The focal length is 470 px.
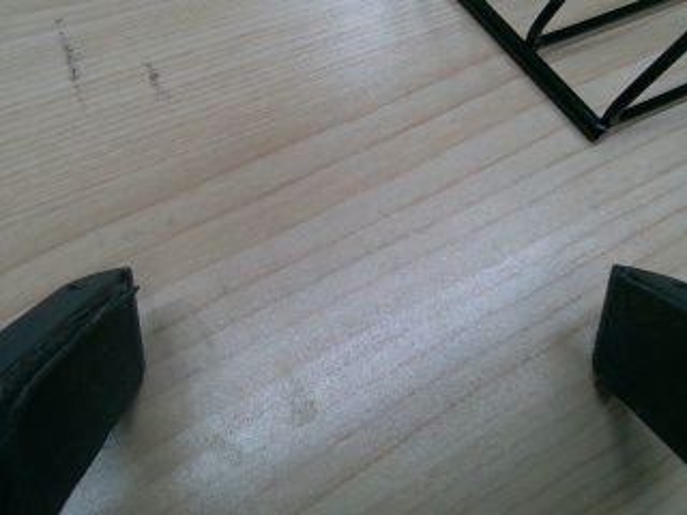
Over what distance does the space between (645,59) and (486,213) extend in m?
0.078

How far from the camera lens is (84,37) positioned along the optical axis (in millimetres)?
139

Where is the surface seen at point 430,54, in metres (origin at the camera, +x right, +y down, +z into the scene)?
(0.026, -0.061, 0.141)

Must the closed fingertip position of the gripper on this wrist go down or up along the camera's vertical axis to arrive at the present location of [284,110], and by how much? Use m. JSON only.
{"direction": "up", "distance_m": 0.049}

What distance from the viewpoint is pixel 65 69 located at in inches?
5.25

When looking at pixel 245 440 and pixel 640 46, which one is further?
pixel 640 46

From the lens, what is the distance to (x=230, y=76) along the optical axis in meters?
0.134

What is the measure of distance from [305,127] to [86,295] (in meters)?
0.075

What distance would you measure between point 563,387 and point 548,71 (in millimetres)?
90

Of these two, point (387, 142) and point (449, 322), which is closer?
point (449, 322)

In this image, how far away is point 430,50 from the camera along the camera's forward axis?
0.464 feet

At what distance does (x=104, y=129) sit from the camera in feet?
0.408

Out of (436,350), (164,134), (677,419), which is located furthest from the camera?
(164,134)

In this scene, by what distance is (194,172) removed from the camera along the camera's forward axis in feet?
0.392

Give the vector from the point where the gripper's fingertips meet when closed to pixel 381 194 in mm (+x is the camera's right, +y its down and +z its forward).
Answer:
(6, -24, 5)

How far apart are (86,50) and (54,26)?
1.6cm

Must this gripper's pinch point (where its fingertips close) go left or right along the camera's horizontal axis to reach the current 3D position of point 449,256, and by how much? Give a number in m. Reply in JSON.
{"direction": "right", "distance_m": 0.022}

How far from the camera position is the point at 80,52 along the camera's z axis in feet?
0.447

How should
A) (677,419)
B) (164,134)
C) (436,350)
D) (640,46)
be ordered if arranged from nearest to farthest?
(677,419), (436,350), (164,134), (640,46)

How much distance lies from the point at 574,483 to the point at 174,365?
83 mm

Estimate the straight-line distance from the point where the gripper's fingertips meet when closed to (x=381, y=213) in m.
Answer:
0.019

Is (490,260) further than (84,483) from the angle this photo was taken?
Yes

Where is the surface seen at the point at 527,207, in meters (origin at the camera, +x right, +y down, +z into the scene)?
(0.045, -0.013, 0.118)

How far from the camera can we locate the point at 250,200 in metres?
0.117

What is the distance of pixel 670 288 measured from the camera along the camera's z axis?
0.077 meters

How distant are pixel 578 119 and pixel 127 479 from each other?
14.0 centimetres

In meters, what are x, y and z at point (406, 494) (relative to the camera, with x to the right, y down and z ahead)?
(0.012, 0.045, 0.089)
